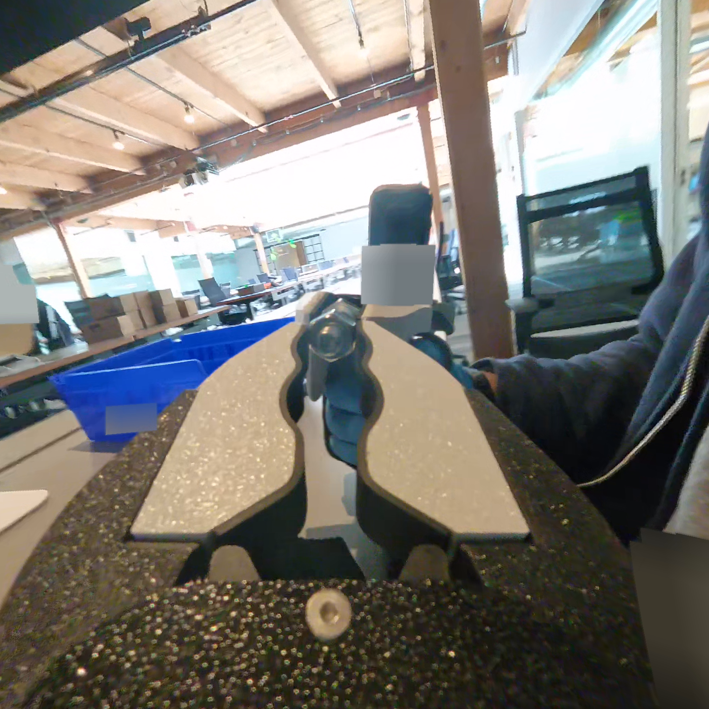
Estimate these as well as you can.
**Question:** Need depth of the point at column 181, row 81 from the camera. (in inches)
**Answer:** ~176.4 in

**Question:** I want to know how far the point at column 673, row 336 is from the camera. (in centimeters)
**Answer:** ~22.2 cm

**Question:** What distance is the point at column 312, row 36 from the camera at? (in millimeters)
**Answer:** ~4323 mm

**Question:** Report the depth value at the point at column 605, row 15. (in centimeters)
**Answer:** ~351.2 cm

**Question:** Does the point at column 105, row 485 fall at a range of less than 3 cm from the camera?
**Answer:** No

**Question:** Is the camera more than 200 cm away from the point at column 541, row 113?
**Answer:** Yes

